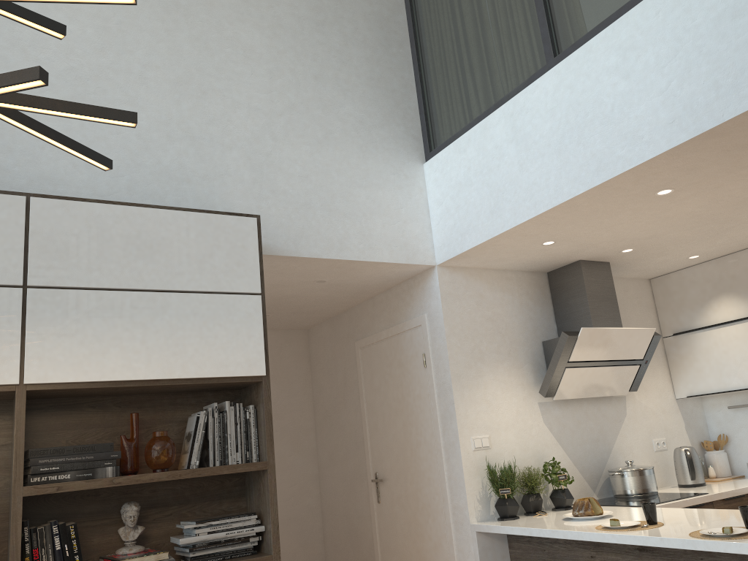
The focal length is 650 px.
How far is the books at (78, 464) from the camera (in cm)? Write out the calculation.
Edges: (24, 467), (119, 459)
Real size ≈ 39.5 cm
Size in the image = √((119 - 24)² + (467 - 459)²) = 95 px
Distance from the camera = focal length · real size / size in the image = 650 · 39.5 / 95 = 270.3 cm
